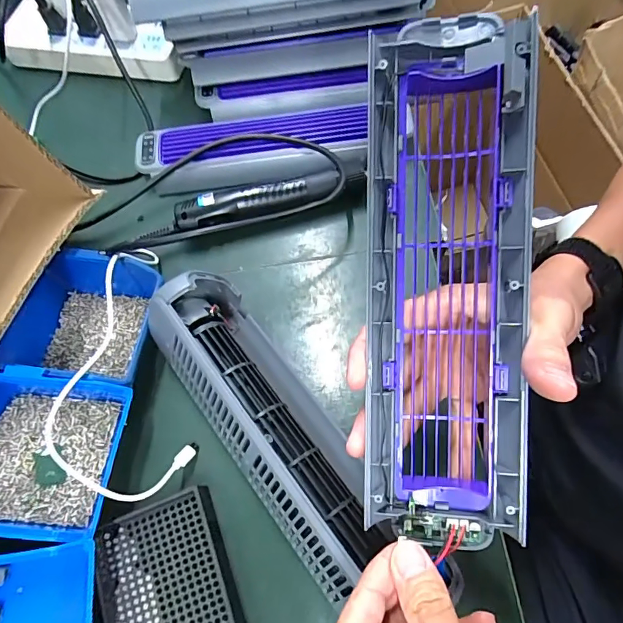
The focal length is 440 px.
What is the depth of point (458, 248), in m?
0.22
